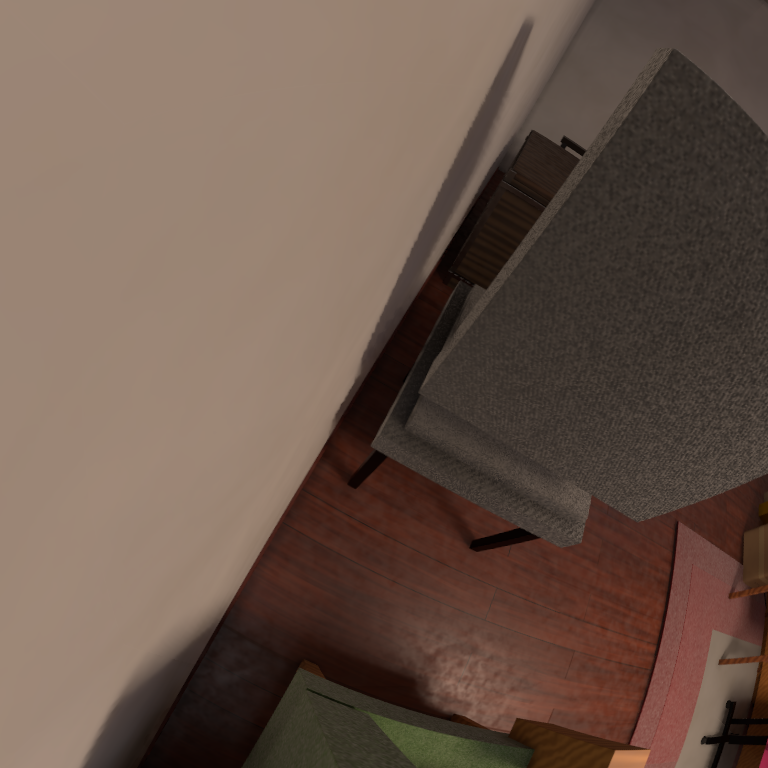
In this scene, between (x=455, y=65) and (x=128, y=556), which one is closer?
(x=128, y=556)

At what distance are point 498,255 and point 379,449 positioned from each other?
3.865 feet

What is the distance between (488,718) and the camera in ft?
3.18

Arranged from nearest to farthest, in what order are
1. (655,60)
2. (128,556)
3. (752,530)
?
1. (128,556)
2. (655,60)
3. (752,530)

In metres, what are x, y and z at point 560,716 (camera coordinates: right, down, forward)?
(0.700, 1.320, 1.007)

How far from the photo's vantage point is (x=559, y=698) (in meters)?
1.05

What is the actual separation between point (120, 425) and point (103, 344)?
0.098 ft

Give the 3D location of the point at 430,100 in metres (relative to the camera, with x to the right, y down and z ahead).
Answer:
(0.025, -0.154, 0.169)

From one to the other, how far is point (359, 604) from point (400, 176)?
3.961ft

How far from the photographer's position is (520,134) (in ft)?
8.35

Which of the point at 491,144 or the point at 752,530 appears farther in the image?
the point at 752,530

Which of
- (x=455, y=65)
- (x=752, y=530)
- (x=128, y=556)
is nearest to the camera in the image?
(x=128, y=556)

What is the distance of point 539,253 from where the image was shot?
0.37 meters

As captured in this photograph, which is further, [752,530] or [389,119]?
[752,530]

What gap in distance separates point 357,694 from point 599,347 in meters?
0.85

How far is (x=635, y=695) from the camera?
109.4cm

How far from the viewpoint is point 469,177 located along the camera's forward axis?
715 millimetres

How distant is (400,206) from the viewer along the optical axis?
0.27 m

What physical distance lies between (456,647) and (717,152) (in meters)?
1.42

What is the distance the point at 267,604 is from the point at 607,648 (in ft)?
4.66

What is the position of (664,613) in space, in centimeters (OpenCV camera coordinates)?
(142.3, 116.4, 133.9)

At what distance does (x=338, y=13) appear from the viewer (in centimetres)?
6.2

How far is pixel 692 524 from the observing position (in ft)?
5.45
